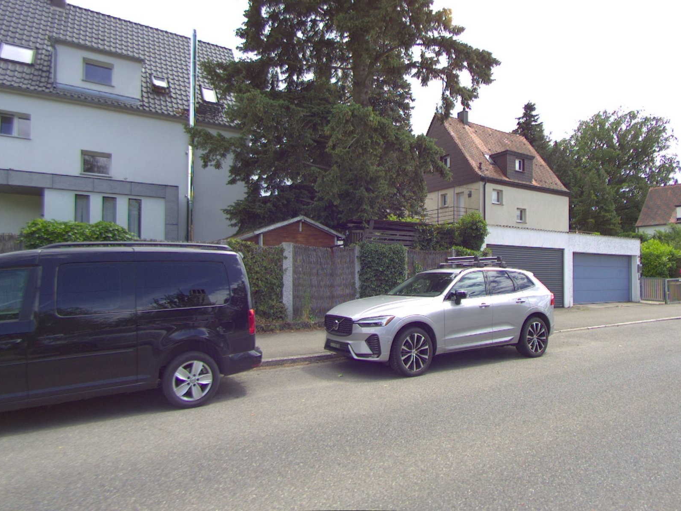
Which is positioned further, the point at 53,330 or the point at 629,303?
the point at 629,303

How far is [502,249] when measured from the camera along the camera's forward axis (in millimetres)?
15060

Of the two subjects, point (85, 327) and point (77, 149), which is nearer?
point (85, 327)

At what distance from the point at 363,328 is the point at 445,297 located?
1564 millimetres

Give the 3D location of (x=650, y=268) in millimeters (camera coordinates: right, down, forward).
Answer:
(16589, 679, 21878)

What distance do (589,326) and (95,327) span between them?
11675mm

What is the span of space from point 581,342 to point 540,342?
76.0 inches

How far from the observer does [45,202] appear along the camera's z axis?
1281 centimetres

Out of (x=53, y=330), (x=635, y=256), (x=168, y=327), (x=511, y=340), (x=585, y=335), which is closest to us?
(x=53, y=330)

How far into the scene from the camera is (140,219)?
14053 millimetres

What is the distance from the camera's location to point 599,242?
60.4 ft

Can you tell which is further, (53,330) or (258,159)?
(258,159)

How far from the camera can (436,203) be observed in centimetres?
2801

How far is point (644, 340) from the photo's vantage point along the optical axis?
29.1 ft

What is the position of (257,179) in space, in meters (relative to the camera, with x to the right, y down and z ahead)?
(-3.04, -2.66, 15.46)

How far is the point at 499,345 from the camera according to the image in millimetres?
8621

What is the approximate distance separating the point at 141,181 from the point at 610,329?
47.9 feet

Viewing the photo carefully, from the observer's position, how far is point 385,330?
6.13 metres

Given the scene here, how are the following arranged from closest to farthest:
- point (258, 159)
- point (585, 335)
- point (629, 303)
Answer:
point (585, 335) → point (258, 159) → point (629, 303)

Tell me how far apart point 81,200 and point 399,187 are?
48.1 ft

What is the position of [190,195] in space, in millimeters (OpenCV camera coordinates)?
(-5865, -2265, 16651)

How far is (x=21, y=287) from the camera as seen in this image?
4.23 metres

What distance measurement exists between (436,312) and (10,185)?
47.9 ft
